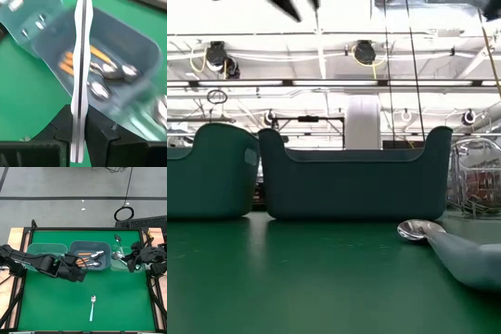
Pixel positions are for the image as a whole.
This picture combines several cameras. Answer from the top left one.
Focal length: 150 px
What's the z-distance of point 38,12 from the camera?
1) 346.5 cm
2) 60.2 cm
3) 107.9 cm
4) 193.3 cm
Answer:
2) 60.2 cm
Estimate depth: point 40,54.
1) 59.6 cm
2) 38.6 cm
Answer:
2) 38.6 cm
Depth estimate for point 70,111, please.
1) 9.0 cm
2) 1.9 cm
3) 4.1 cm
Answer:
1) 9.0 cm
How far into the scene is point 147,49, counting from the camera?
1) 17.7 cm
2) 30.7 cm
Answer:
2) 30.7 cm
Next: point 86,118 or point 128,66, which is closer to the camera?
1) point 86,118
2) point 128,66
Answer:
1) point 86,118
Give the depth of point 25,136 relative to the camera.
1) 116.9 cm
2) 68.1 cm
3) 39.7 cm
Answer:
3) 39.7 cm
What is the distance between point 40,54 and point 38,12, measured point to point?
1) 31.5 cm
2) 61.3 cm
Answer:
1) 31.5 cm
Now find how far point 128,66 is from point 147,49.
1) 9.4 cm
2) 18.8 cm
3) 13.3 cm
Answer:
1) 9.4 cm
